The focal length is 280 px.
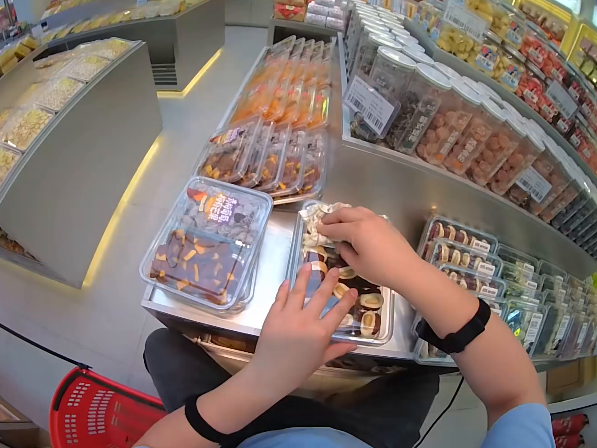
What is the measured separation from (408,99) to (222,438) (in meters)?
0.62

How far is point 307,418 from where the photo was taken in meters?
0.46

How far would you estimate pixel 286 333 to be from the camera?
304 millimetres

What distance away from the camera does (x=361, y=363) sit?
86.8cm

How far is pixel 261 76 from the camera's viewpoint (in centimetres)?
79.9

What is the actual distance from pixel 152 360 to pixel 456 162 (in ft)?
2.47

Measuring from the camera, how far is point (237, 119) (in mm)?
660

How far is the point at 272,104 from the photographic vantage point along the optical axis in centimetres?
65.2

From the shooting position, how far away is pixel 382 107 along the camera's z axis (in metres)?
0.36

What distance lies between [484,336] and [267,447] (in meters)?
0.33

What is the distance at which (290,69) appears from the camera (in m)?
0.78

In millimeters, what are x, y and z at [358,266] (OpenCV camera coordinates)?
(76, 52, 340)

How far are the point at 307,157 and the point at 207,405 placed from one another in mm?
489

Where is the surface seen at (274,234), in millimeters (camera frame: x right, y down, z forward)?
(-47, 22, 551)

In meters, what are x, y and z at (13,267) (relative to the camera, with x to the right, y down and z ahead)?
(-1.352, 0.168, 0.783)

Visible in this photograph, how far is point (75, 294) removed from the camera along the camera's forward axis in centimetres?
92.1
